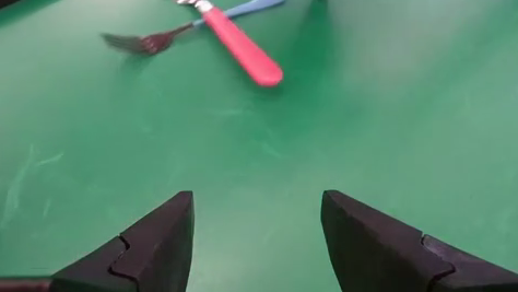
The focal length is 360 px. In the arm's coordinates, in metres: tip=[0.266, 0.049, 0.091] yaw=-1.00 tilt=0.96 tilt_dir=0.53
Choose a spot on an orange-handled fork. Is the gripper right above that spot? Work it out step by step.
Orange-handled fork: pixel (262, 69)
Spot straight below the gripper: (234, 287)
Gap right in the picture ≈ 0.021 m
Gap up in the picture ≈ 0.148 m
Picture right, in the arm's axes = (cos(yaw), sin(yaw)) = (cos(-1.00), sin(-1.00)) = (0.540, -0.841)
Picture up, in the arm's axes = (-sin(yaw), cos(yaw)) = (0.841, 0.540)
Move = gap right × picture right + gap up × picture up = 0.021 × (0.540, -0.841) + 0.148 × (0.841, 0.540) = (0.136, 0.062) m
Target = tip + move = (0.266, 0.049) + (0.136, 0.062) = (0.402, 0.111) m
Distance to move = √(0.136² + 0.062²) = 0.149 m
Lined up (within 0.02 m)? 0.149 ≥ 0.02, so no
